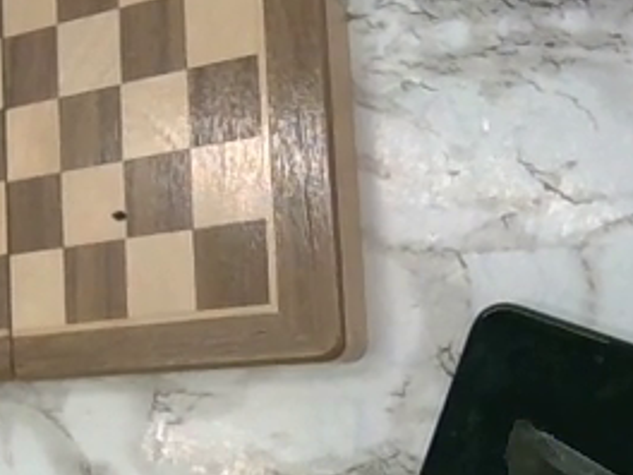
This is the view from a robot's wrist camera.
Let me know whether the surface at (128, 418) is farther from the camera than 24 centimeters. Return a boolean.
Answer: True
Is the surface at (591, 104) less than 50 centimeters from the camera? Return a boolean.
Answer: True
The surface at (106, 195) closer than 30 centimeters to the lens? Return a boolean.
Answer: False
